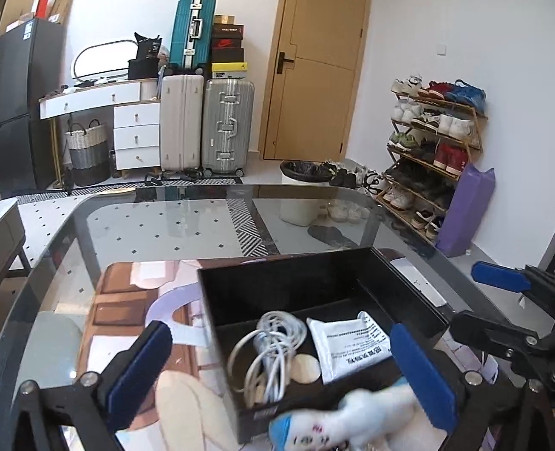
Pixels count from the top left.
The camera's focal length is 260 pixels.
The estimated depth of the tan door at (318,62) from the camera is 2.10 meters.
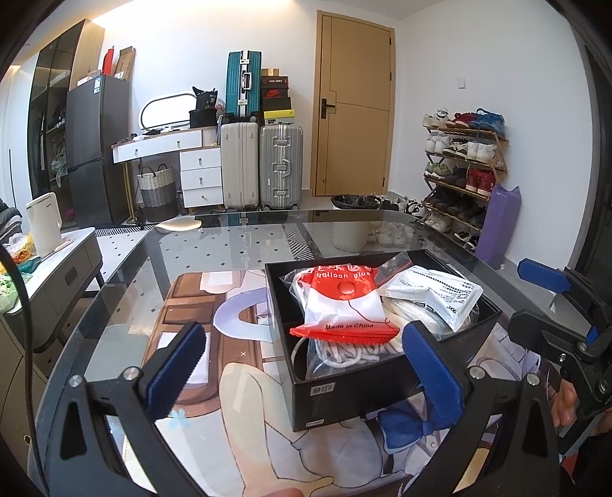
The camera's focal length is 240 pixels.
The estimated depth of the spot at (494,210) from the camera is 1.05 meters.
